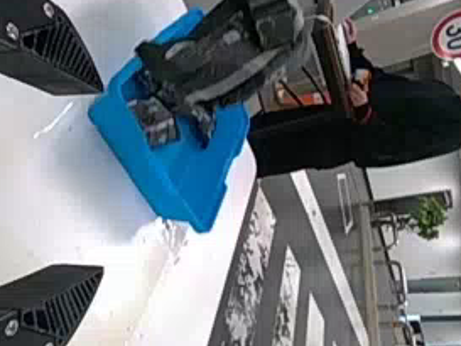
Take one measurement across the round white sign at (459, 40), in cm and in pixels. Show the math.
Actual span ≈ 39.8 cm
Edge pixels: (459, 9), (459, 58)
Apparent span = 58 - 9 = 49 px
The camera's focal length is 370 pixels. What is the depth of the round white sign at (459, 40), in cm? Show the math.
Distance = focal length · actual span / apparent span = 370 · 39.8 / 49 = 300.5 cm
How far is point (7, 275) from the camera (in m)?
0.323
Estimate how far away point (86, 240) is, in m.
0.409
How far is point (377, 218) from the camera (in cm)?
853.0
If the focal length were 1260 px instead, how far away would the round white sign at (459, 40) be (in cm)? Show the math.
Distance = focal length · actual span / apparent span = 1260 · 39.8 / 49 = 1023.4 cm
